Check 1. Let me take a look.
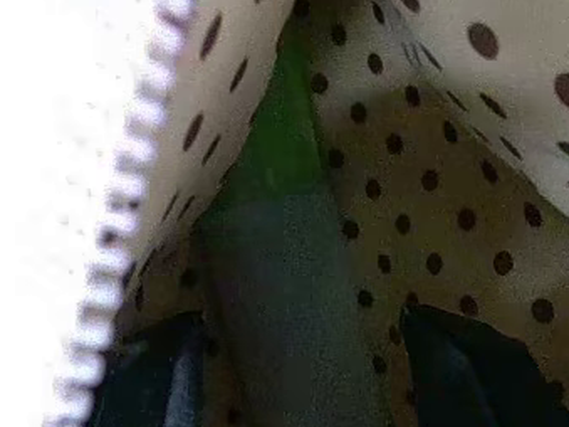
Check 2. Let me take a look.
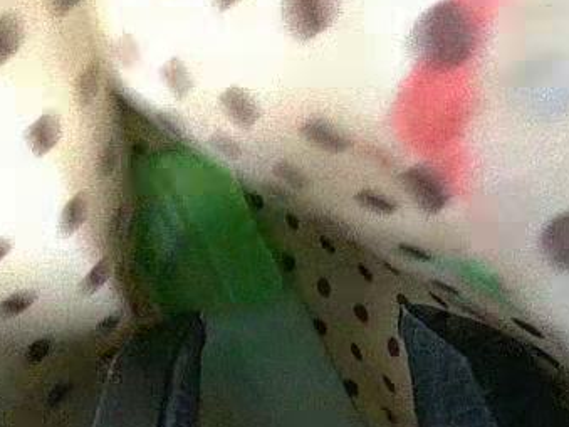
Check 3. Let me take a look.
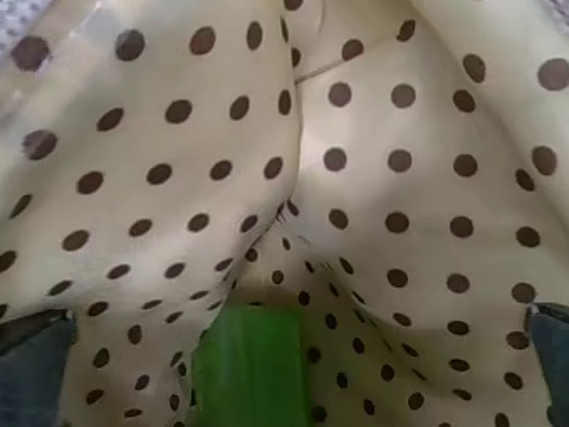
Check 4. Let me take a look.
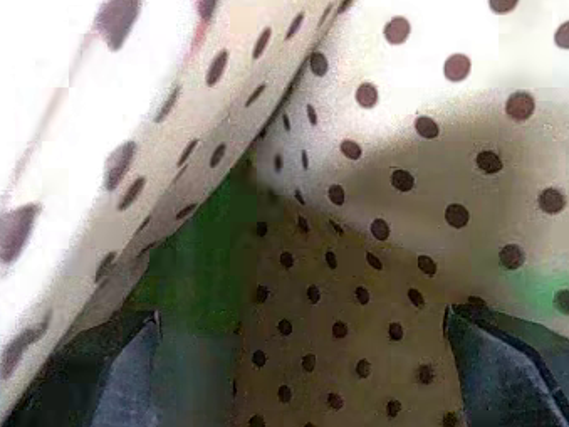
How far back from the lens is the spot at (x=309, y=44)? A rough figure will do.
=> roughly 4 inches
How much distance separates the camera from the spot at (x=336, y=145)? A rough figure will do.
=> roughly 4 inches
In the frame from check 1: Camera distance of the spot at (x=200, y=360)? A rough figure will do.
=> roughly 4 inches
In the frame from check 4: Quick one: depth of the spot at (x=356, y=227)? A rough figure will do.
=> roughly 5 inches
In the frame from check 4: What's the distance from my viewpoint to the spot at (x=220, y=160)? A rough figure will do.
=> roughly 4 inches
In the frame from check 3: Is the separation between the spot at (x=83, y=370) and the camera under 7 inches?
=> yes
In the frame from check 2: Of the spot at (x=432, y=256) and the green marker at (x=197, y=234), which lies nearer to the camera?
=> the spot at (x=432, y=256)
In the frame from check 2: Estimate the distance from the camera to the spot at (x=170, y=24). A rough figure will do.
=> roughly 3 inches
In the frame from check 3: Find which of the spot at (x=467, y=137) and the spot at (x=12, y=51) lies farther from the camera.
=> the spot at (x=467, y=137)
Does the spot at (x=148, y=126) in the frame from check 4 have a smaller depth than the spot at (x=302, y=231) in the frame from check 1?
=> yes
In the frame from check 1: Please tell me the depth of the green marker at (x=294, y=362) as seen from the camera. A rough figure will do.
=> roughly 4 inches
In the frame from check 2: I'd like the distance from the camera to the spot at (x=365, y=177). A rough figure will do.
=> roughly 3 inches
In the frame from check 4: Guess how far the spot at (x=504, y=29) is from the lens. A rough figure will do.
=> roughly 4 inches
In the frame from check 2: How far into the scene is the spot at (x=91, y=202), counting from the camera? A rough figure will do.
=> roughly 3 inches
